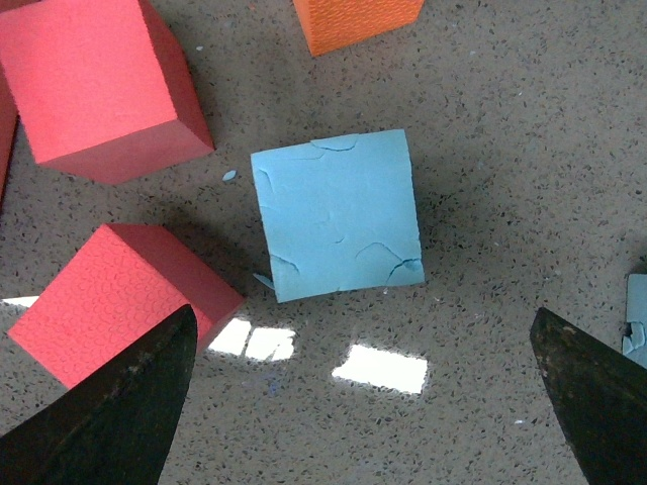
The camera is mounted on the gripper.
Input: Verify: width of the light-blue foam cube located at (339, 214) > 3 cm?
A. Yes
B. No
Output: A
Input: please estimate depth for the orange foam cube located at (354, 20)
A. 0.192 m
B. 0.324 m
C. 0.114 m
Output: A
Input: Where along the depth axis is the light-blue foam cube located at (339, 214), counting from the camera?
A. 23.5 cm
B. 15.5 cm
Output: B
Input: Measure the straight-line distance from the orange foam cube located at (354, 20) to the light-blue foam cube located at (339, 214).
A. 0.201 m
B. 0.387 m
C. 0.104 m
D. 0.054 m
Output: C
